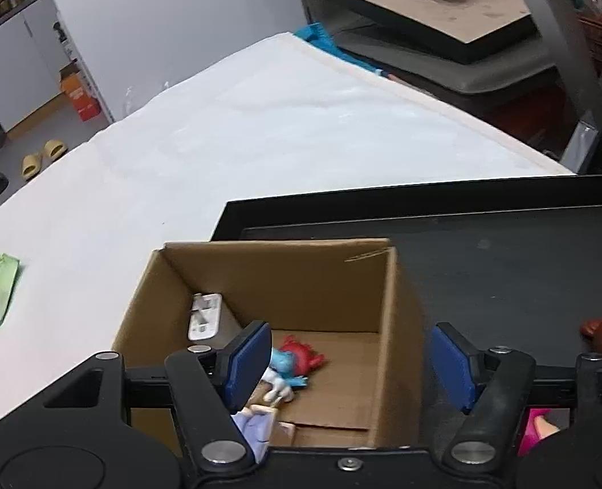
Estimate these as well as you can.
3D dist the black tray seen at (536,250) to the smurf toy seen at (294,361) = 19.4 cm
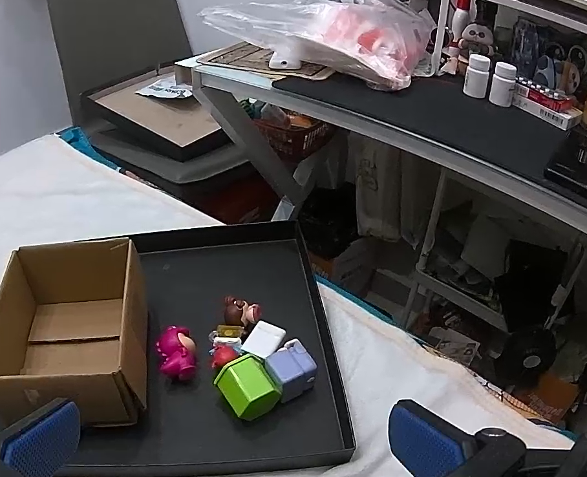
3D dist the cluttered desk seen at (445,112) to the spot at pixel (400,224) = 38.7 cm
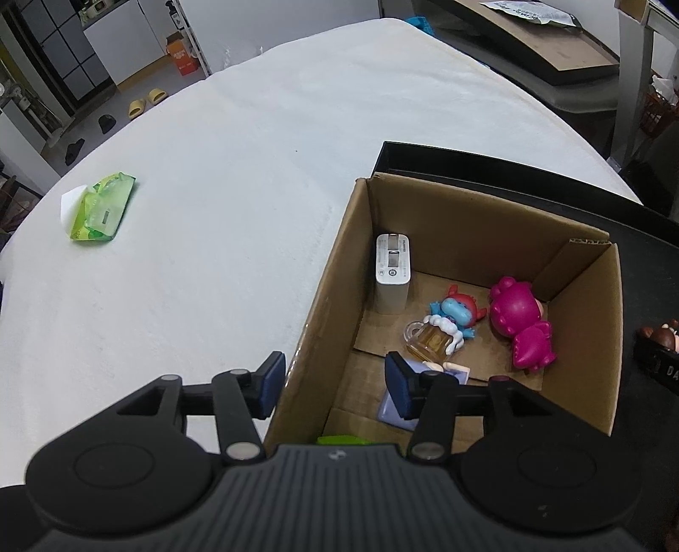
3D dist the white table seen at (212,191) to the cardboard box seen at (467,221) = 27.0 cm
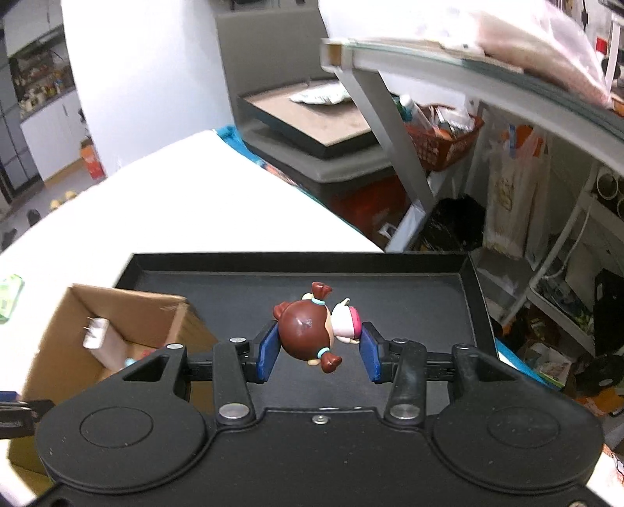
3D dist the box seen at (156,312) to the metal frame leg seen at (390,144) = 40.0 cm
